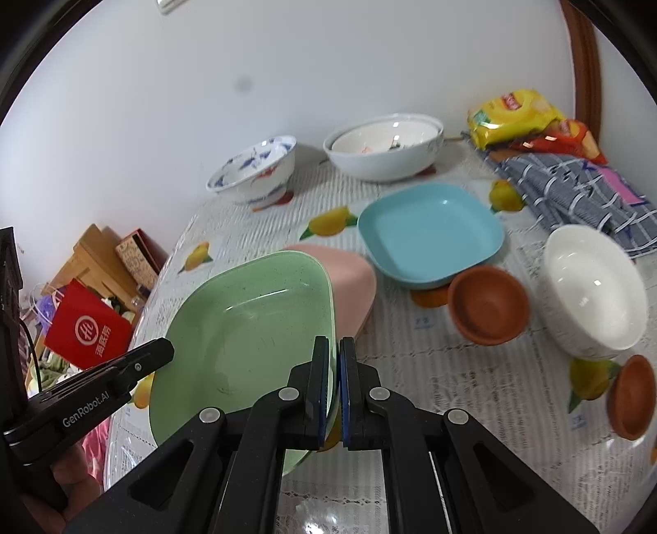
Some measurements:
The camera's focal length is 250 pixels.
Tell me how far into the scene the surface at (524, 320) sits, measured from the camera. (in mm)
I'd say 151mm.
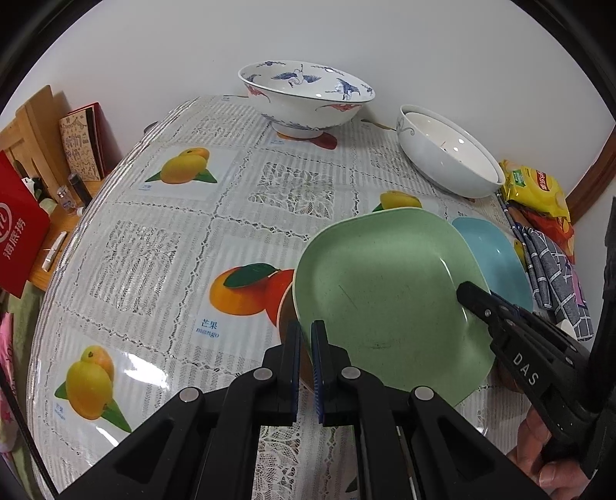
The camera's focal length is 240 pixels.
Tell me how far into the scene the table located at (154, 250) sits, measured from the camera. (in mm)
I'd say 175mm.
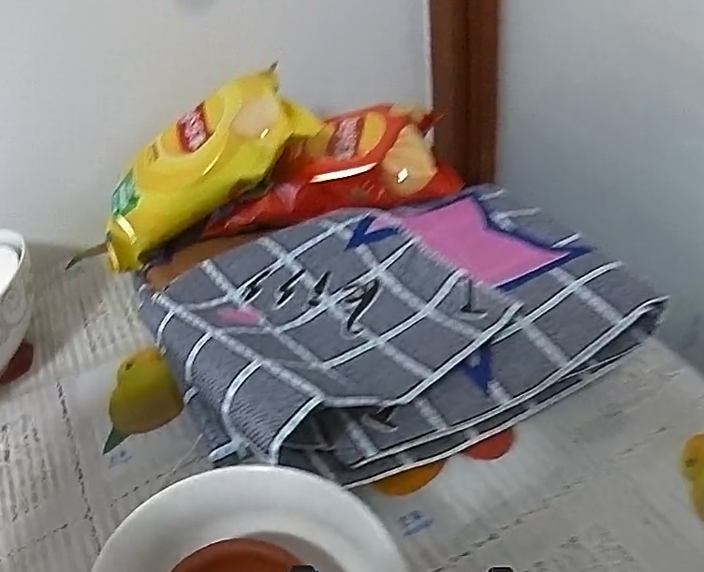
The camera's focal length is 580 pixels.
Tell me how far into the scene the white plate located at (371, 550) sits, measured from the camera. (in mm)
I'd say 191mm.
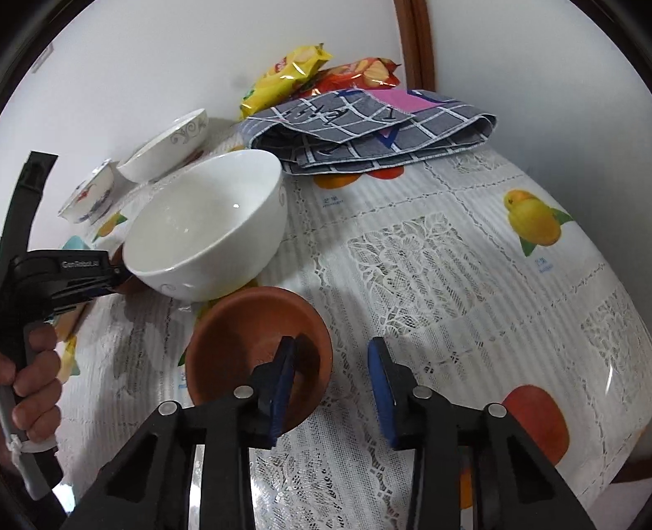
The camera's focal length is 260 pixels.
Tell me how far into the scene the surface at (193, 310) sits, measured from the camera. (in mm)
I'd say 166mm.
